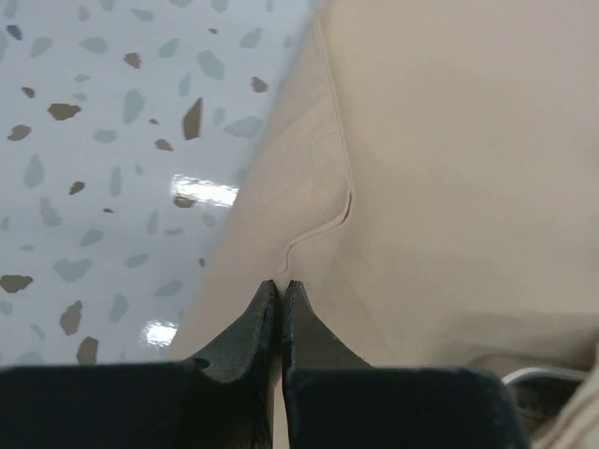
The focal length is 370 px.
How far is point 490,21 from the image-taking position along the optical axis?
224mm

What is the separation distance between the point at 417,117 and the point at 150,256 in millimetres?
182

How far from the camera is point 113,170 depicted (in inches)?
8.59

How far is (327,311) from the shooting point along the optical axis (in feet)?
0.71

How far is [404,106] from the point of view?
0.728 ft

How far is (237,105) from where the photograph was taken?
0.724ft

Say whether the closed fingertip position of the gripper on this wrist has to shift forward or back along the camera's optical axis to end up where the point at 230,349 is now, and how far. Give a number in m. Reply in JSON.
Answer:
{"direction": "back", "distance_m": 0.066}

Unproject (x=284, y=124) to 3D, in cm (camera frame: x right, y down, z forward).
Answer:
(-1.3, -6.2, 21.9)

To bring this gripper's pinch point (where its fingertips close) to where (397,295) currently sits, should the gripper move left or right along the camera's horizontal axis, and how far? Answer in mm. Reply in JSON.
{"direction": "right", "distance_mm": 63}

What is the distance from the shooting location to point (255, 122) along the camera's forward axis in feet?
0.72

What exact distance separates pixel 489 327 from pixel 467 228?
61 mm

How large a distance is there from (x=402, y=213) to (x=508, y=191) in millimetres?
67

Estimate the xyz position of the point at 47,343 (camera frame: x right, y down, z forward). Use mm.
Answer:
(-153, 69, 214)

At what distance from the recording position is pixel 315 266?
214 mm

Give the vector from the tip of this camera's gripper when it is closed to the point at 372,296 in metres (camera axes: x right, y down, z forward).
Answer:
(0.048, 0.017, 0.068)

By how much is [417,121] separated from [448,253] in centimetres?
8.2

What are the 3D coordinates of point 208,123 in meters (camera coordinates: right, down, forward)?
(-0.059, -0.063, 0.220)

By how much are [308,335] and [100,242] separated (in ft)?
0.58

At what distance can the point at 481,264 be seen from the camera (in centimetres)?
21.9

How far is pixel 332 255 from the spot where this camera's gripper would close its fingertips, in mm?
73

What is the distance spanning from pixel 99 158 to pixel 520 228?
0.849ft

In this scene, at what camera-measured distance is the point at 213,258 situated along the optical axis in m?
0.22
